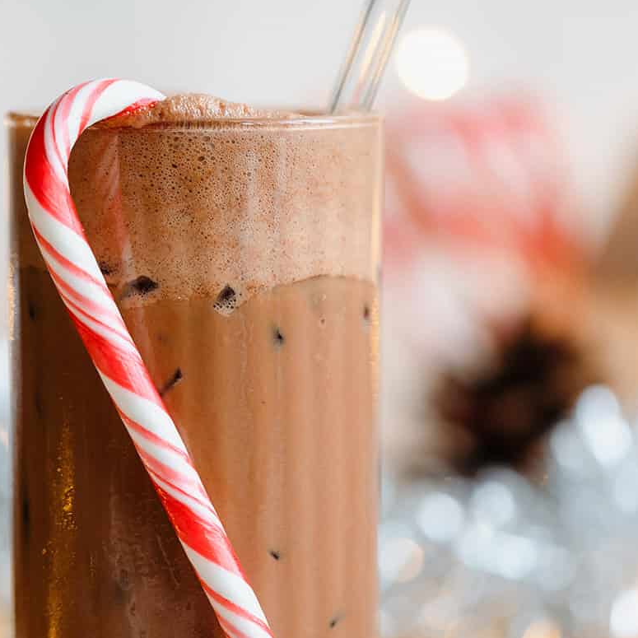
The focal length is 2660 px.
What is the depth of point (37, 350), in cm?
47.7
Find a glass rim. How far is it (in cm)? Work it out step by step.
Location: (234, 122)
Endpoints: (6, 122), (382, 122)
Span in the image = 382 − 6 = 376 px
Real span ≈ 6.6 cm
Depth = focal length × real span ÷ span in the image = 2660 × 6.6 ÷ 376 = 46.7 cm
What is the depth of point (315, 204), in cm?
46.9
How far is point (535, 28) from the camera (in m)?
0.81
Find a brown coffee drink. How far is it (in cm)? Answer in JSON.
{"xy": [269, 465], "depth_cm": 46.9}
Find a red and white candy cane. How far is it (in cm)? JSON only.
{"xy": [173, 452], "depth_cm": 45.6}
